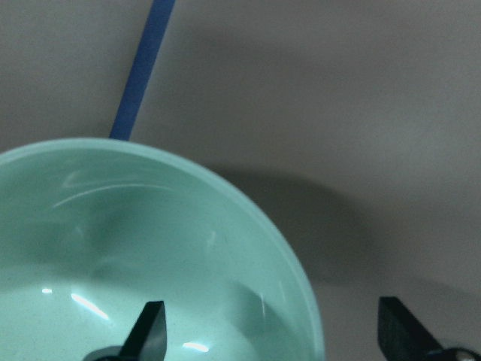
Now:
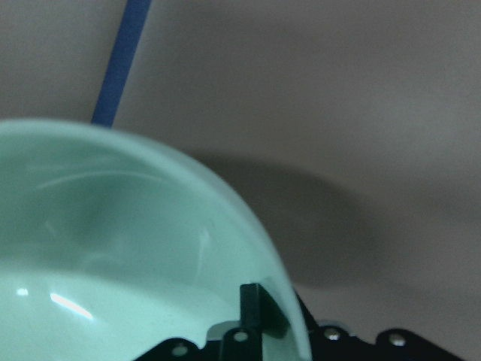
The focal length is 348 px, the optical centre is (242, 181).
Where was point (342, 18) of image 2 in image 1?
[330, 55]
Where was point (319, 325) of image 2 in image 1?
on the gripper
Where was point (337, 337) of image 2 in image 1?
on the gripper
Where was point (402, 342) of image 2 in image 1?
on the gripper
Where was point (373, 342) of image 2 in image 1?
on the gripper
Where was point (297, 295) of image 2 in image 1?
on the gripper
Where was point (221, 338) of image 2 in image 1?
on the gripper
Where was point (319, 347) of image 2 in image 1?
on the gripper
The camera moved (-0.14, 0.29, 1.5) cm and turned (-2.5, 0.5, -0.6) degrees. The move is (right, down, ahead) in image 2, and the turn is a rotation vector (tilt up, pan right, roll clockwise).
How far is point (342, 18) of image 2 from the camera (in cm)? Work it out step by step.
Match in image 1: (330, 55)
Lens distortion: small
Without the rotation = (330, 55) rotated by (2.5, -0.5, 0.6) degrees = (330, 39)
Disparity in y = 39 − 18 = 21 px
Pixels from centre = 39 − 181 = -142 px
Depth = (focal length × move down − pixels from centre × move ahead) ÷ disparity = (348 × 0.29 − (-142) × 1.5) ÷ 21 = (100.92 − (-213)) ÷ 21 = 313.92 ÷ 21 = 14.9 cm
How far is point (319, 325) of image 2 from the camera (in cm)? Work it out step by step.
Match in image 1: it moves with the camera, so can't triangulate
Depth ≈ 11.8 cm
